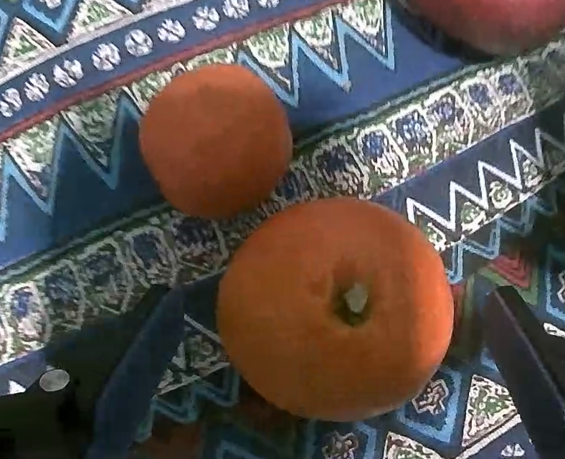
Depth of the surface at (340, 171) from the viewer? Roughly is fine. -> Looks like 0.16 m.
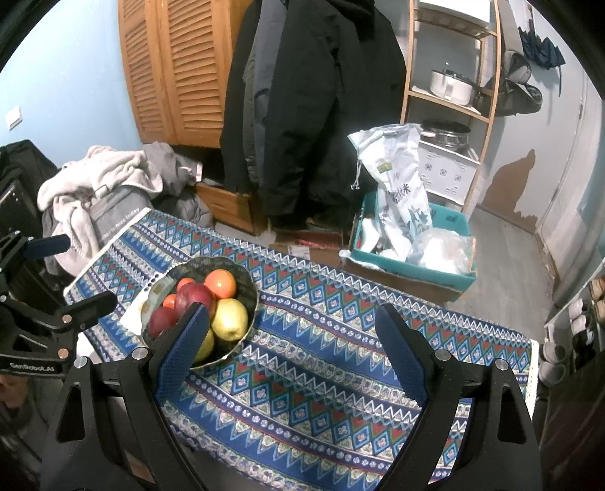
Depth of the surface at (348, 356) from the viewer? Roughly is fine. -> Looks like 0.36 m.
